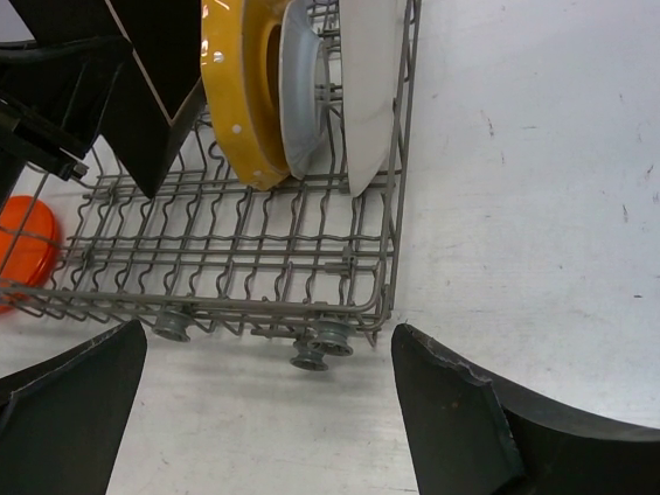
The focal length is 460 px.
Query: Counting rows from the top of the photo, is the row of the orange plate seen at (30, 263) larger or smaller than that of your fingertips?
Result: The row number is smaller for the orange plate seen at (30, 263).
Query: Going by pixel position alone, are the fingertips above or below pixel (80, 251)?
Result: The fingertips appear below pixel (80, 251) in the picture.
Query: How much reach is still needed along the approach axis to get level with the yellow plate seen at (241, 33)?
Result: Looks like 25.1 centimeters.
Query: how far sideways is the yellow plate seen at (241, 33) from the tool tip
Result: Just about 2.7 centimeters left.
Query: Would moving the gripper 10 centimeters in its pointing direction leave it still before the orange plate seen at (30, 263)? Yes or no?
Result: Yes
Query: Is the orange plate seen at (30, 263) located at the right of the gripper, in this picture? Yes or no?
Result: No
